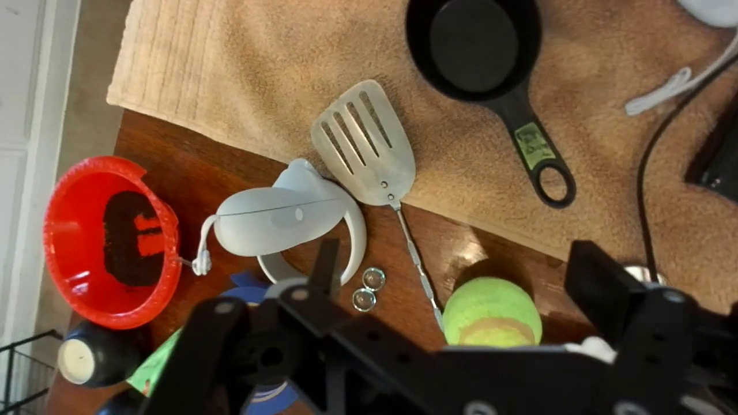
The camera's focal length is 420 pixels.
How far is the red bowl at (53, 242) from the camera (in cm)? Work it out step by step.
Physical span ≈ 14.6 cm
Opposite edges: (103, 157), (119, 329)
Apparent span = √((119 - 103)² + (329 - 157)²) = 173 px
Depth = focal length × physical span / apparent span = 420 × 14.6 / 173 = 35.4 cm
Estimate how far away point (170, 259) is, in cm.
34.3
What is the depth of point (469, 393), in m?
0.07
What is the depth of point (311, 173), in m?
0.31
